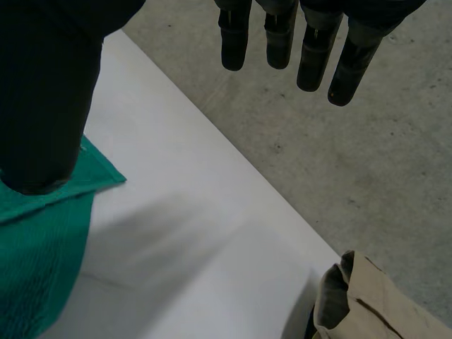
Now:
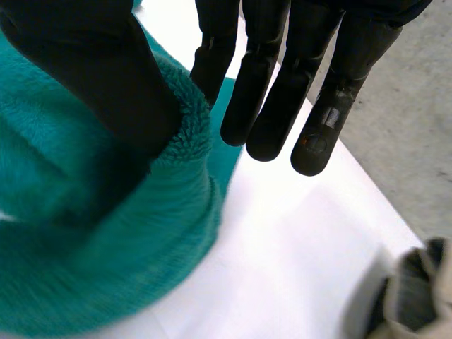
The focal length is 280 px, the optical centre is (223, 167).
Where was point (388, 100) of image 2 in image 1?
[300, 144]
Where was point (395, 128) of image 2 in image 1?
[310, 166]
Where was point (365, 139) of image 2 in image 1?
[288, 178]
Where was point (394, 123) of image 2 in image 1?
[308, 162]
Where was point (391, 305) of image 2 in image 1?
[317, 314]
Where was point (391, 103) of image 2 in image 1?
[303, 146]
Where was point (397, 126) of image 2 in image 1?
[311, 165]
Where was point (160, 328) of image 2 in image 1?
out of view
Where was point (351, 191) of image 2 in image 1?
[280, 224]
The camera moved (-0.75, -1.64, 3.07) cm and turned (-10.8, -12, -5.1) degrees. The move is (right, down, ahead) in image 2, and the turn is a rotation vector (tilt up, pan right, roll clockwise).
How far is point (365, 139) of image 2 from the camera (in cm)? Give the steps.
Same point in image 1: (288, 178)
Lens distortion: small
Corrected for the turn = (288, 178) rotated by (10.8, 12, 5.1) degrees = (356, 133)
Disparity in x = 356 - 365 = -9 px, too small to triangulate
Estimated depth ≈ 57.7 cm
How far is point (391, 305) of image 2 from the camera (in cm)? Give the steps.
Same point in image 1: (317, 314)
Lens distortion: small
Corrected for the turn = (317, 314) rotated by (10.8, 12, 5.1) degrees = (365, 272)
Disparity in y = 272 - 305 = -33 px
Pixels from centre = 272 - 167 = 105 px
Depth = (focal length × move down - pixels from centre × move ahead) / disparity = (280 × (-1.64) - 105 × 3.07) / (-33) = (-459.2 - 322.35) / (-33) = -781.55 / (-33) = 23.7 cm
